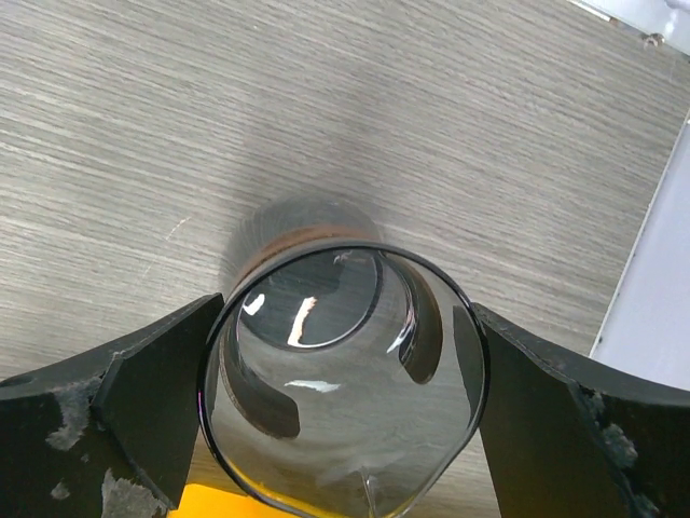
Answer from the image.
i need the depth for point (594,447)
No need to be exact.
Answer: Point (594,447) sits about 7 centimeters away.
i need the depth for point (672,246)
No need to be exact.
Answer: Point (672,246) sits about 27 centimeters away.
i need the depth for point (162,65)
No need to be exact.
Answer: Point (162,65) sits about 20 centimeters away.
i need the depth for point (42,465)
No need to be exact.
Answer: Point (42,465) sits about 6 centimeters away.
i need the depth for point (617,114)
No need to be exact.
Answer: Point (617,114) sits about 25 centimeters away.
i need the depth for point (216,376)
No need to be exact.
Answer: Point (216,376) sits about 14 centimeters away.
